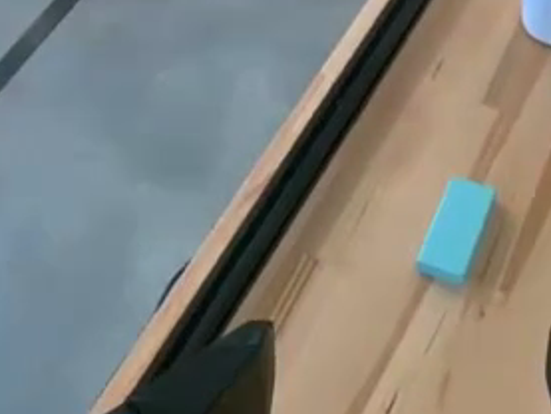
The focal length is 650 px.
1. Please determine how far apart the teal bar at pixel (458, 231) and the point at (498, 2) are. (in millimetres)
Around 196 mm.
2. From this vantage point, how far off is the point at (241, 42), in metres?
It's about 1.705 m away.
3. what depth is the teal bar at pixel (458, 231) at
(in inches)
Its depth is about 14.3 in.
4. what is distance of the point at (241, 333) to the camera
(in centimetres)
Estimated at 10.0 cm.
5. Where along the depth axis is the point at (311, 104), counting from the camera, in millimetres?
I'd say 437 mm.
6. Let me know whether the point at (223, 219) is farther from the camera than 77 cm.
no
